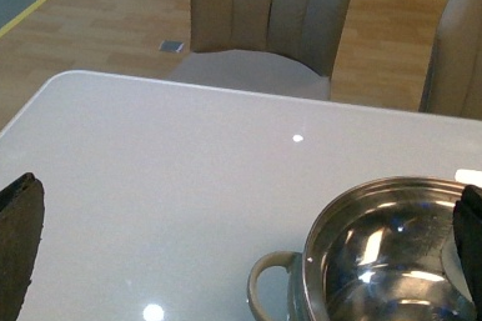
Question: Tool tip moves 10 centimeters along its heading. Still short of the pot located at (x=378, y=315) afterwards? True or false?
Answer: true

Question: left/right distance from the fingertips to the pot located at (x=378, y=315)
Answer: For the fingers to line up with the pot located at (x=378, y=315), the hand should shift 14 centimeters to the right.

